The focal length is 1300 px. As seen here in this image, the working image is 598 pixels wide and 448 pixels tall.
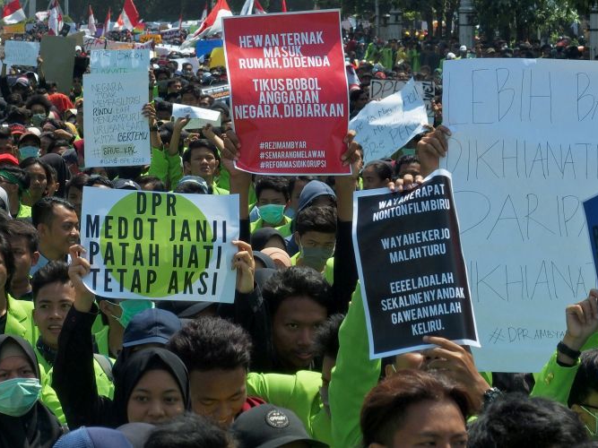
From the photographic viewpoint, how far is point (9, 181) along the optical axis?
9034mm

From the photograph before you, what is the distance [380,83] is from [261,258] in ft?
27.6

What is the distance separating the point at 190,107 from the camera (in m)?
11.6

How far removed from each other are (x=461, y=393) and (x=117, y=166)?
7.34 metres

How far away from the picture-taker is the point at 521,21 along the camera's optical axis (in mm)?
36778

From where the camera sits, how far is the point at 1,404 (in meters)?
4.31

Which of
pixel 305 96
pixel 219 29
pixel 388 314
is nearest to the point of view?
pixel 388 314

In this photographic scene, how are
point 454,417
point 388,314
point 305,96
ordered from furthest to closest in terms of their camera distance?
point 305,96
point 388,314
point 454,417

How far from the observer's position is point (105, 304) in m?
5.54

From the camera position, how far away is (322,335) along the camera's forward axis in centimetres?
457

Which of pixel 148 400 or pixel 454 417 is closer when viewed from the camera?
pixel 454 417

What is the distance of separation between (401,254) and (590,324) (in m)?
0.61

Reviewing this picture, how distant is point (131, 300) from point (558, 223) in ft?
5.87

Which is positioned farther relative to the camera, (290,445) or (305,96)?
(305,96)

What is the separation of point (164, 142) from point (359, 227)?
25.3ft

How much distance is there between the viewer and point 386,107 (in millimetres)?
9296

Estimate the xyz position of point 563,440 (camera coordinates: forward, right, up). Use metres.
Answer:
(3.10, 0.63, -0.52)

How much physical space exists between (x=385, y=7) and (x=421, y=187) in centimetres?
4961

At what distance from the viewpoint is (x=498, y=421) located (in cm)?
311

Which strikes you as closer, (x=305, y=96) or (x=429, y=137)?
(x=429, y=137)

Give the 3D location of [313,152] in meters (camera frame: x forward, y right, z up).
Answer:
(5.44, 0.06, 0.30)

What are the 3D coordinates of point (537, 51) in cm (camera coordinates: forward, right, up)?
(3213, 590, 427)

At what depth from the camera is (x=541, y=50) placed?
106 feet
